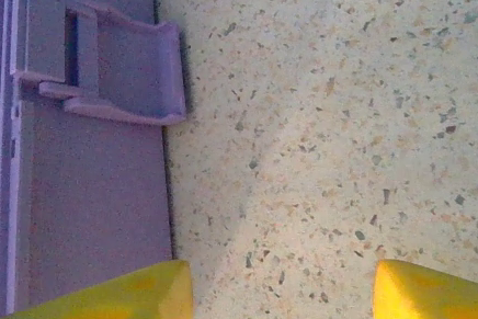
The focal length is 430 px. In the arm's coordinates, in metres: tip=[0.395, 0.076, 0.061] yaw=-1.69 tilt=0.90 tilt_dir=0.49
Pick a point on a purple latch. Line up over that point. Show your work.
Purple latch: at (111, 69)
Going straight down, the gripper lands at: (376, 265)
Error right in the picture ≈ -0.094 m
Error up in the picture ≈ 0.075 m
Picture right, in the arm's axes = (cos(yaw), sin(yaw)) = (cos(-1.69), sin(-1.69)) = (-0.119, -0.993)
Picture up, in the arm's axes = (-sin(yaw), cos(yaw)) = (0.993, -0.119)
Move = error right × picture right + error up × picture up = -0.094 × (-0.119, -0.993) + 0.075 × (0.993, -0.119) = (0.086, 0.084) m
Target = tip + move = (0.395, 0.076) + (0.086, 0.084) = (0.481, 0.160) m
Distance to move = √(0.086² + 0.084²) = 0.120 m
Lined up to begin with (within 0.02 m)? 0.120 ≥ 0.02, so no
